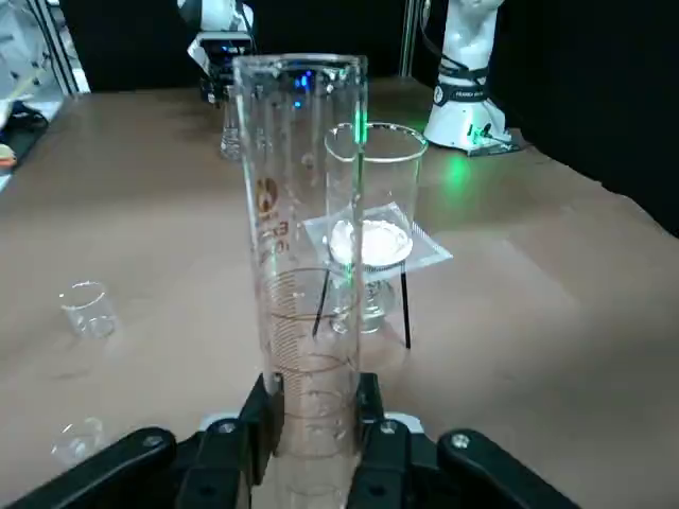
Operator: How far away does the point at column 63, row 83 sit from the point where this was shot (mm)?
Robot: 1274 mm, roughly.
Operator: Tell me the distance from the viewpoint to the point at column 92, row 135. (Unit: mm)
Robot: Approximately 1037 mm.
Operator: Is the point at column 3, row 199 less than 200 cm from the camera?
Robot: Yes.
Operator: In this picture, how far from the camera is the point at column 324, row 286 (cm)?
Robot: Somewhere near 10.9 cm.
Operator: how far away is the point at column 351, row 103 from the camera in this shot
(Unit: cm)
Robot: It's 9.3 cm away.
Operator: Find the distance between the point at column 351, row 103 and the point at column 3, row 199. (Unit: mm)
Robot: It comes to 938 mm.
